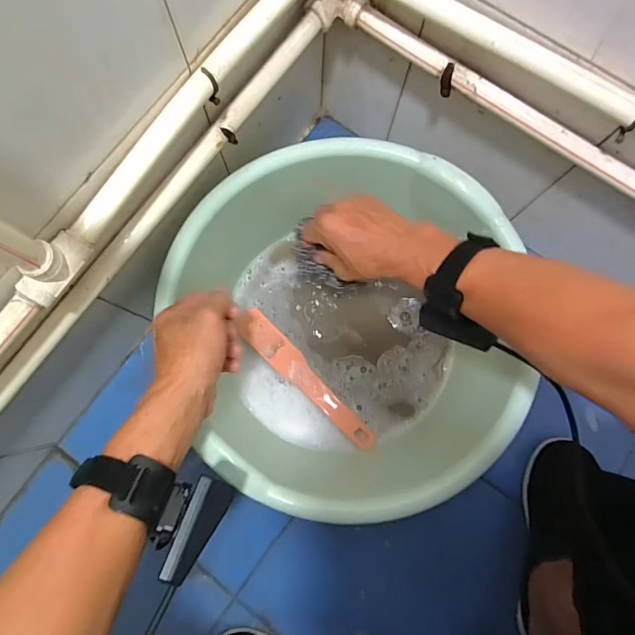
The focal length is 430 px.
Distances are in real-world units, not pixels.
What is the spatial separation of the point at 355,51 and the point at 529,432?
50.7 cm

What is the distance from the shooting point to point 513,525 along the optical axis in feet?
1.75

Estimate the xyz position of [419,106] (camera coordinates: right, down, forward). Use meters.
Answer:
(0.120, -0.247, 0.501)

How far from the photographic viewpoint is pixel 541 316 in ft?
0.91

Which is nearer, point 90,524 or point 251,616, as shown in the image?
point 90,524

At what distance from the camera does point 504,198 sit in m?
0.54

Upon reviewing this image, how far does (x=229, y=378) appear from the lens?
0.53 metres

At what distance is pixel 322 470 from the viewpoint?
52.8 centimetres

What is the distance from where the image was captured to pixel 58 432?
1.785 feet

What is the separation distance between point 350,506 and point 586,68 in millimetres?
425

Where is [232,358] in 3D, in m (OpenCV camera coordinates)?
(-0.080, 0.039, 0.404)

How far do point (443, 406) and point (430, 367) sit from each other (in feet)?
0.17

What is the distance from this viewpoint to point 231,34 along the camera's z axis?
1.147 feet

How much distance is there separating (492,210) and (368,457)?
31.1 centimetres

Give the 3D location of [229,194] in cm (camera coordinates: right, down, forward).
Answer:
(-9.2, -12.9, 44.5)

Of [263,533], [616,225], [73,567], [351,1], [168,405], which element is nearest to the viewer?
[73,567]

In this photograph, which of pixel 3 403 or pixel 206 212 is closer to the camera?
pixel 3 403

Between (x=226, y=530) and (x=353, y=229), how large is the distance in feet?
1.34

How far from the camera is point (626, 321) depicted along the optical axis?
23.6 centimetres

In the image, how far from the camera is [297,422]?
21.26 inches

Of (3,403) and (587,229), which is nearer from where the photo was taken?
(3,403)

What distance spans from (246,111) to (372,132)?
0.24 metres

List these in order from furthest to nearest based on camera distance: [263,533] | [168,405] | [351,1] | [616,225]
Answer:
1. [263,533]
2. [616,225]
3. [351,1]
4. [168,405]
